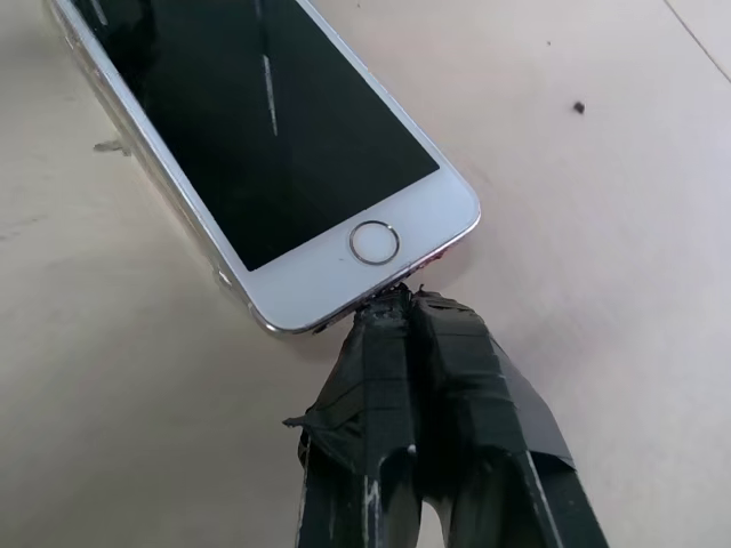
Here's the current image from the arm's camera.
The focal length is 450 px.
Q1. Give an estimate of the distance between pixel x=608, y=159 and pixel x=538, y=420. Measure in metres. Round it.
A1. 0.11 m

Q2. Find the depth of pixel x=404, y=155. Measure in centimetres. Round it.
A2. 11 cm

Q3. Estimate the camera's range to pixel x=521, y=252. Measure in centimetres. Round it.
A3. 12 cm

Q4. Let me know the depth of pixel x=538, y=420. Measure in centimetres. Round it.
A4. 6 cm

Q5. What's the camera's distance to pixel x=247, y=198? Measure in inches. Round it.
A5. 4 in

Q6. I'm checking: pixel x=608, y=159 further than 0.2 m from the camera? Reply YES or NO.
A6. NO

